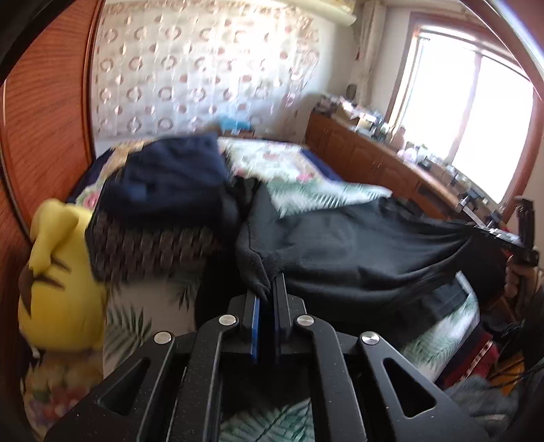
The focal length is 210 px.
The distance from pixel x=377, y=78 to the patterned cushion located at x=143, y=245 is 95 inches.
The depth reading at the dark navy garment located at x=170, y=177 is 10 inches.
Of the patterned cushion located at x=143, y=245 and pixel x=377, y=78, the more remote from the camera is pixel x=377, y=78.
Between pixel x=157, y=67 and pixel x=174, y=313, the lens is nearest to pixel x=174, y=313.
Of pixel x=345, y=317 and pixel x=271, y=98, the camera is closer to pixel x=345, y=317.
